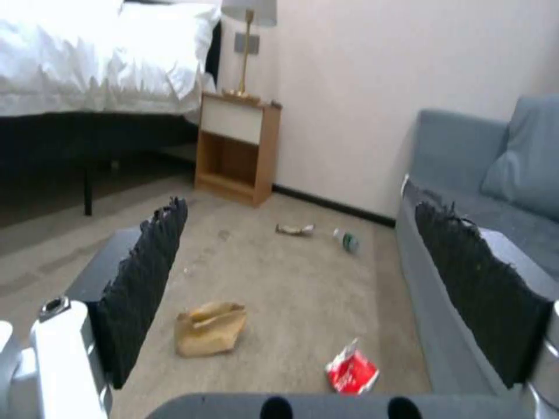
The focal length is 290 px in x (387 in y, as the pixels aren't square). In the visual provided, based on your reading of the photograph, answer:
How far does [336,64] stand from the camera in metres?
1.818

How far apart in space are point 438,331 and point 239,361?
1.616ft

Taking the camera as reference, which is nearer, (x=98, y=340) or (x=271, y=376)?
(x=98, y=340)

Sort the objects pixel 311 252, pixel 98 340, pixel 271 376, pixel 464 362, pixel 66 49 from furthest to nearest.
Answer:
pixel 311 252 > pixel 66 49 > pixel 271 376 > pixel 464 362 > pixel 98 340

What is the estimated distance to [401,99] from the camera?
1.744m

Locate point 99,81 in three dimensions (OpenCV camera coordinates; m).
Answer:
(-0.649, -0.351, 1.015)

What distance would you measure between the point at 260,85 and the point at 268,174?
19.79 inches

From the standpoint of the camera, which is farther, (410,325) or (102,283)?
(410,325)

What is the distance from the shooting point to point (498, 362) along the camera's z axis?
86mm

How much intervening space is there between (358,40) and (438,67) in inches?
19.09

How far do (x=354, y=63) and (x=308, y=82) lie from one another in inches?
11.82

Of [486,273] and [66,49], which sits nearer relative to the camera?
[486,273]

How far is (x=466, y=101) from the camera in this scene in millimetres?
1648

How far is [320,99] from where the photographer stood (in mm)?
1879

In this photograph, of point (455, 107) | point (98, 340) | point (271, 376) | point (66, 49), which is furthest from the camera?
point (455, 107)

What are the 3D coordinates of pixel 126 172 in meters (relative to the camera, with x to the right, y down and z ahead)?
(-0.971, -0.184, 1.789)

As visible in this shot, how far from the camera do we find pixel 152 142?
1455 millimetres

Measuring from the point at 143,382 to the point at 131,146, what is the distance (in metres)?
0.952

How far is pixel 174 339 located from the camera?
0.693 meters

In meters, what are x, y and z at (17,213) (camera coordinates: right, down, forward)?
(-1.019, 0.006, 1.094)

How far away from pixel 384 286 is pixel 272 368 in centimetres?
66.2

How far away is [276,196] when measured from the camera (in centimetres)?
197.9

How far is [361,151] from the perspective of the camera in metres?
1.853
